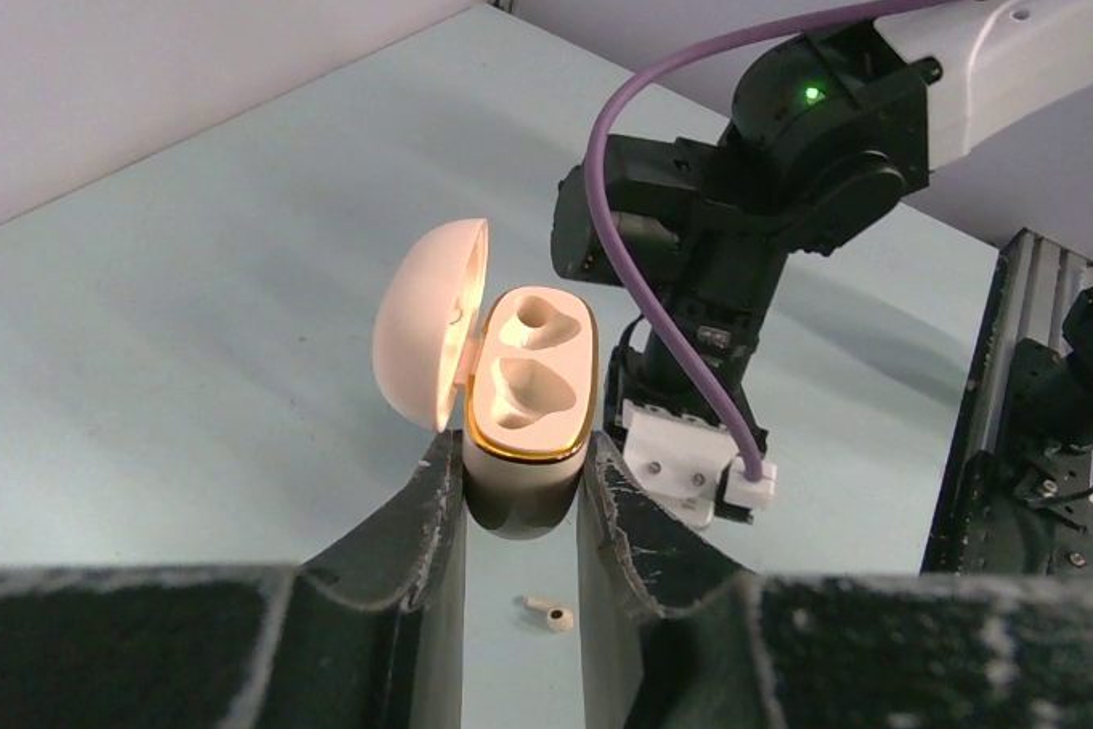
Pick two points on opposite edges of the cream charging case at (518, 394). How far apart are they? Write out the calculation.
Actual size ≈ 5.1 cm
Opposite edges: (411, 251), (577, 474)
Apparent size = √((577 - 411)² + (474 - 251)²) = 278 px
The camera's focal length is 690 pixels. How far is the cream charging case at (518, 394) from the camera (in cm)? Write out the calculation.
Distance from the camera = focal length · actual size / apparent size = 690 · 5.1 / 278 = 12.7 cm
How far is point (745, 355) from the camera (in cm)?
37.0
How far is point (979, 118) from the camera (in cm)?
28.8
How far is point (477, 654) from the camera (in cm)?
38.9
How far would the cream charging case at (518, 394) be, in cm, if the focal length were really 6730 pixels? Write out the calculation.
Distance from the camera = focal length · actual size / apparent size = 6730 · 5.1 / 278 = 123.5 cm
